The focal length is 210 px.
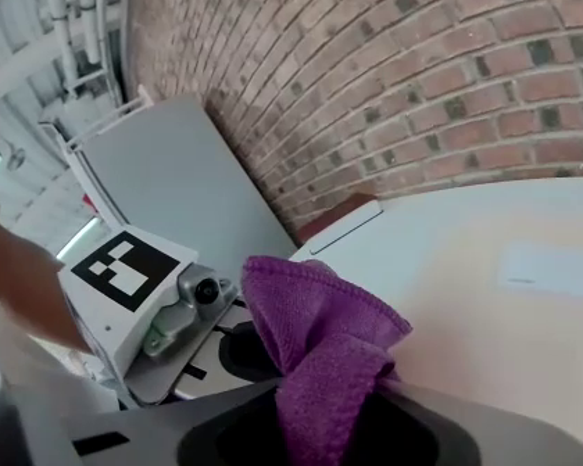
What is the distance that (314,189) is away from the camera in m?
0.818

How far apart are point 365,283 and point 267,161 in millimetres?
760

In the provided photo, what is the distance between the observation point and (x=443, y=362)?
136mm

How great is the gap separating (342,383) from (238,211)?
0.920m

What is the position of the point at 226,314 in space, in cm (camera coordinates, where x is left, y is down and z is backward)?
(5.0, 5.9, -14.7)

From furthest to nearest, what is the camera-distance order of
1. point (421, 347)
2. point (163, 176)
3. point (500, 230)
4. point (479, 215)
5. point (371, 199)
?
point (163, 176)
point (371, 199)
point (479, 215)
point (500, 230)
point (421, 347)

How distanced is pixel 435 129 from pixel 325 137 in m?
0.328

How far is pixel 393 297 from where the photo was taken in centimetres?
25.5

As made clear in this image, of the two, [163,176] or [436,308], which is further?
[163,176]

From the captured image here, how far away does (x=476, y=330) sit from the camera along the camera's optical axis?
0.455 feet

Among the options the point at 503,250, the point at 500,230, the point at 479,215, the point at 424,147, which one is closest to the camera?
the point at 503,250

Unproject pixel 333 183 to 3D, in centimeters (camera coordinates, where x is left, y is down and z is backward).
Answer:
(-14.4, -17.6, -72.6)

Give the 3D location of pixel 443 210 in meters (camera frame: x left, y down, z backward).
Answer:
(-0.308, -0.059, -0.365)

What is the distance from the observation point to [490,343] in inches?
4.69

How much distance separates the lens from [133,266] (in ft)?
0.401

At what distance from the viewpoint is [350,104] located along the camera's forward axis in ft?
1.684

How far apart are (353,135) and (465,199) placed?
34.6cm

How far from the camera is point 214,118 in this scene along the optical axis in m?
1.016

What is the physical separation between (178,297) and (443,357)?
23.2 centimetres

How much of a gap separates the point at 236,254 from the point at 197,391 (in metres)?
0.838

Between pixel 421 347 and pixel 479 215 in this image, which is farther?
pixel 479 215

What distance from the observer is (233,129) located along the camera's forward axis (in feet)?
3.147
